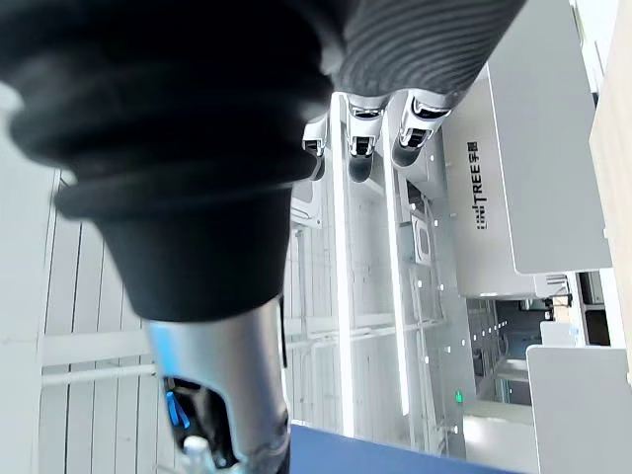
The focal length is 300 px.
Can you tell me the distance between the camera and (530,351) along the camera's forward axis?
37.90 inches

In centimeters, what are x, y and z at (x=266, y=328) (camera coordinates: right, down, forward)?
(-1.0, 1.8, 6.8)

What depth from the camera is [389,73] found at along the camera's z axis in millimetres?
92

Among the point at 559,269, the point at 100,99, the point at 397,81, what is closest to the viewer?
the point at 100,99

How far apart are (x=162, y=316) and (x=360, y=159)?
164 millimetres

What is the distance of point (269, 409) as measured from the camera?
7.2cm

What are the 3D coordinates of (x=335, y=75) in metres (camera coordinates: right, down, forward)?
(0.008, -0.050, 0.085)

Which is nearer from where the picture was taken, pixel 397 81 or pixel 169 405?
pixel 169 405

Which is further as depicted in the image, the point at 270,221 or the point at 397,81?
the point at 397,81

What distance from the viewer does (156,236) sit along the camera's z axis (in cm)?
5.9

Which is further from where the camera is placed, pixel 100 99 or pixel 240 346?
pixel 240 346

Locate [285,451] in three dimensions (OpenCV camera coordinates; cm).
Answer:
(-0.7, 6.3, 9.3)

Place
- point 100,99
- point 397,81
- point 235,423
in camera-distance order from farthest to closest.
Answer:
point 397,81
point 235,423
point 100,99

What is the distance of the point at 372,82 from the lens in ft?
0.318

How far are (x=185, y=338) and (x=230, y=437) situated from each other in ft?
0.080

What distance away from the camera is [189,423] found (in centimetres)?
6.5

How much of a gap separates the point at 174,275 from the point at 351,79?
78 mm

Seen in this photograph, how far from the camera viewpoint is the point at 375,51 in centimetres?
8.1

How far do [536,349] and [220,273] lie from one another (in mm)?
1214

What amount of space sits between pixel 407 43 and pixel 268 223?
0.197ft

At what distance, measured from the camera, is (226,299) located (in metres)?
0.064

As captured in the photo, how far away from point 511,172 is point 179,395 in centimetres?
126.6

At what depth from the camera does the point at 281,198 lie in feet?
0.208
